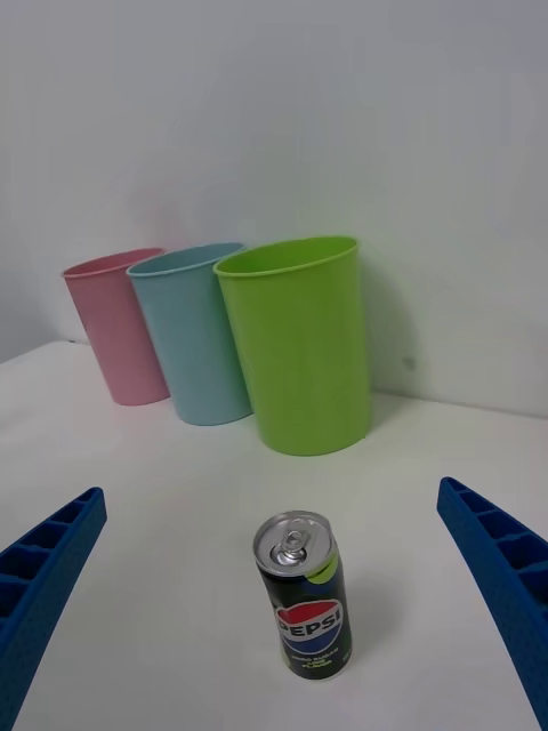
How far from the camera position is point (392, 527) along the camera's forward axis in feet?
1.321

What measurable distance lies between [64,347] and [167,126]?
2.126 feet

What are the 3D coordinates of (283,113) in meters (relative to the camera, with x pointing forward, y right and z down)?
(0.533, 0.017, -0.305)

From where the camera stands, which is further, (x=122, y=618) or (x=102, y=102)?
(x=102, y=102)

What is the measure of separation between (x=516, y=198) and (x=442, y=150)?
8.8cm

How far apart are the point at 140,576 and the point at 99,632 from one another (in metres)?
0.056

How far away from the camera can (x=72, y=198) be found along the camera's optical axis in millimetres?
857

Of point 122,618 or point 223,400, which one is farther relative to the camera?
point 223,400

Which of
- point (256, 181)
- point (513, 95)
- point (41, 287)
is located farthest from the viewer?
point (41, 287)

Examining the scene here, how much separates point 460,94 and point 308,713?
0.523m

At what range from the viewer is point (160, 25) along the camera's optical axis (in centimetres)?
58.1

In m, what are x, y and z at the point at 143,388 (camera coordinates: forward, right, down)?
(0.718, -0.201, 0.032)

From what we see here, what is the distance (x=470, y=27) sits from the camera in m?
0.397

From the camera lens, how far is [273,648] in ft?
1.051

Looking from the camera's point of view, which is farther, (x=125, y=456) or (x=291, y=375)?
(x=125, y=456)

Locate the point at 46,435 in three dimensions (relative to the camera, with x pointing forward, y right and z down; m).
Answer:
(0.691, -0.345, 0.103)

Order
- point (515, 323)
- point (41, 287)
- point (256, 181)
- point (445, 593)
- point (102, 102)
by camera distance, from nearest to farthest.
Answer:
point (445, 593) → point (515, 323) → point (256, 181) → point (102, 102) → point (41, 287)

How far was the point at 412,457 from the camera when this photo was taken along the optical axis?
48.7 centimetres

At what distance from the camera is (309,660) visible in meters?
0.286

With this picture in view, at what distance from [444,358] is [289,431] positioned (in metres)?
0.211

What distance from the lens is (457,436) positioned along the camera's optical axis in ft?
1.652

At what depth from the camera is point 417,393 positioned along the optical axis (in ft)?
1.944

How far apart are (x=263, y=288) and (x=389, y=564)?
272mm
